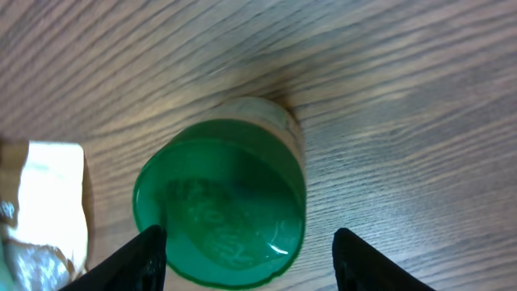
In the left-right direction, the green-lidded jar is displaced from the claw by 1.2 centimeters left.
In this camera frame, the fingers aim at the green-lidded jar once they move up.
